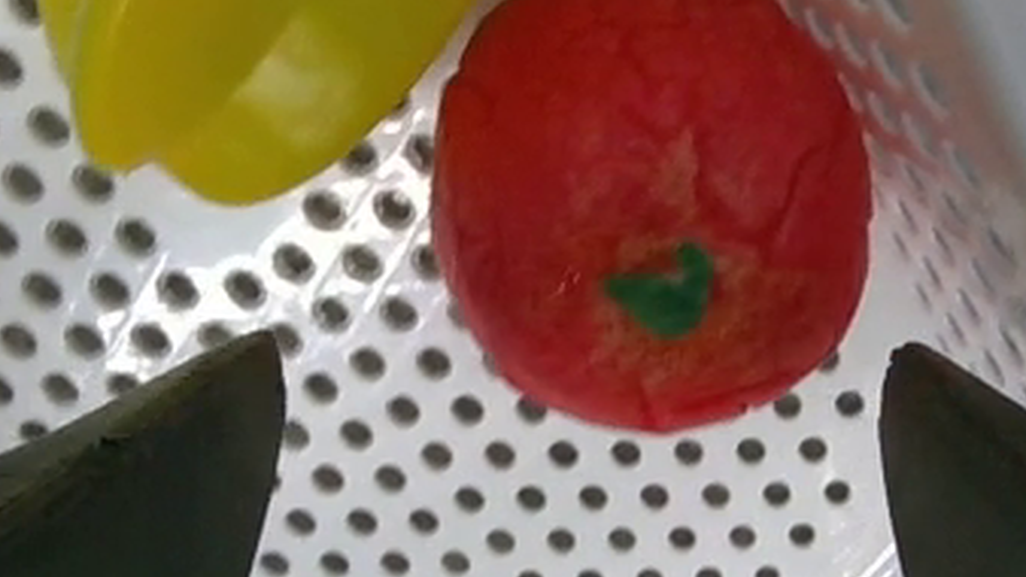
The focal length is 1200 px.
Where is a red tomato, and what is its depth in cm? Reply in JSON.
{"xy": [648, 217], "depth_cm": 14.2}
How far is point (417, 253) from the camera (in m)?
0.216
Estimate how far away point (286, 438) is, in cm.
23.1
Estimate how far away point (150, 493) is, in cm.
10.9
